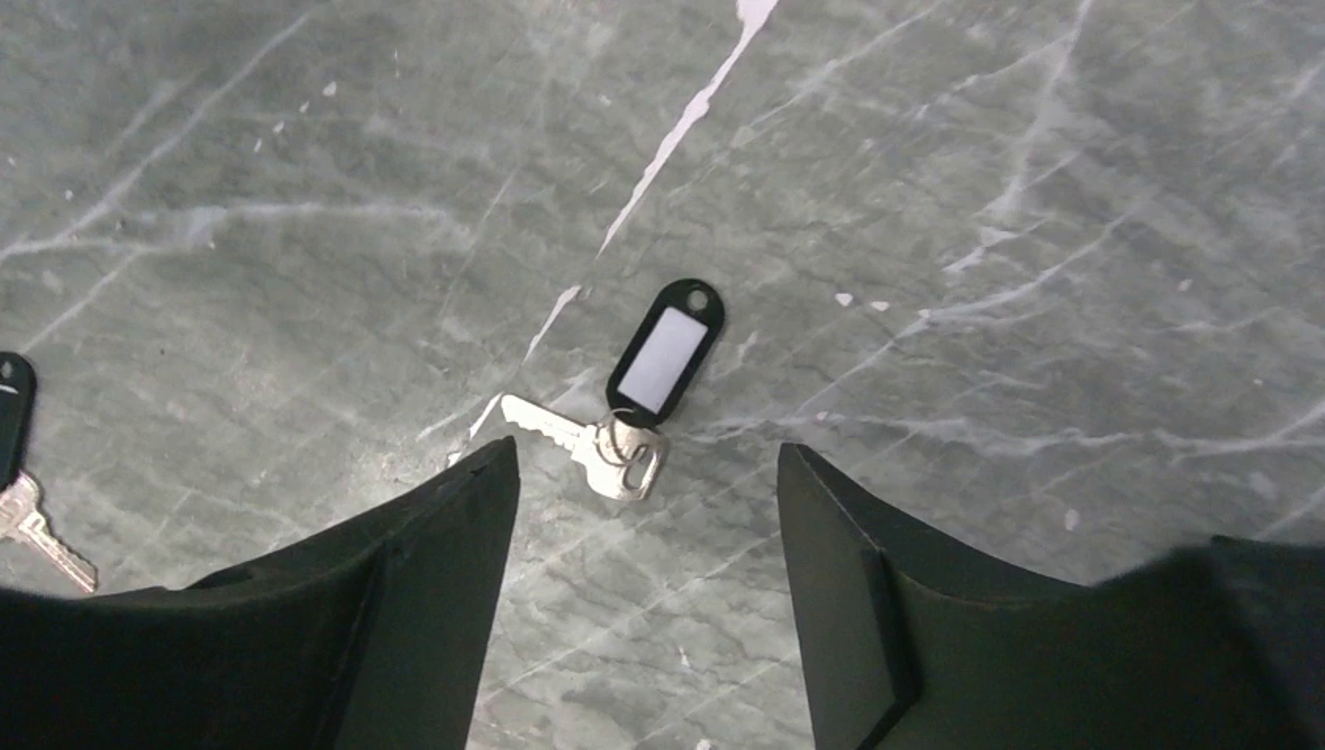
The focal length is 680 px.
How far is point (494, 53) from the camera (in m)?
0.209
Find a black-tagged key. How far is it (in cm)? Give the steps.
Location: (678, 332)
Edge pixels: (625, 420), (706, 283)
Size in pixels = sqrt((706 - 625)^2 + (420 - 283)^2) = 159 px
Actual size: about 4.8 cm
Depth = focal length * actual size / size in pixels = 680 * 4.8 / 159 = 20.5 cm
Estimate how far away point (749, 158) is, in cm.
20.4
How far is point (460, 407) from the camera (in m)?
0.213
